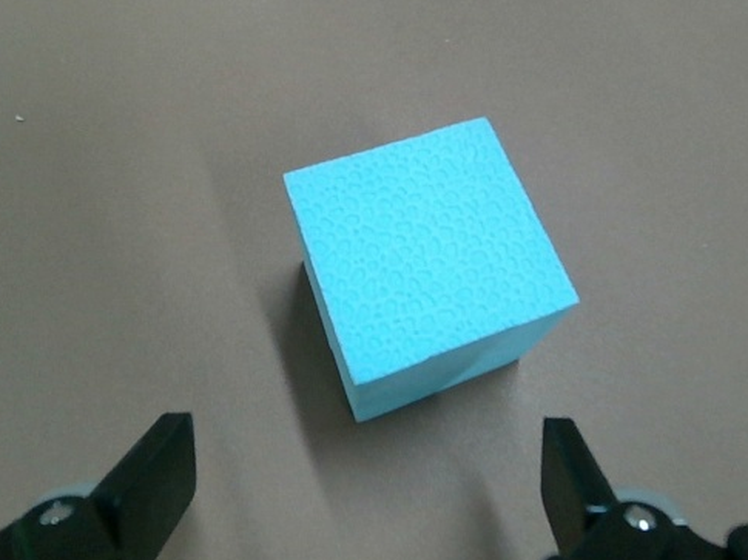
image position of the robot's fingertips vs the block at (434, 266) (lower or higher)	lower
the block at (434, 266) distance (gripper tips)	51 mm
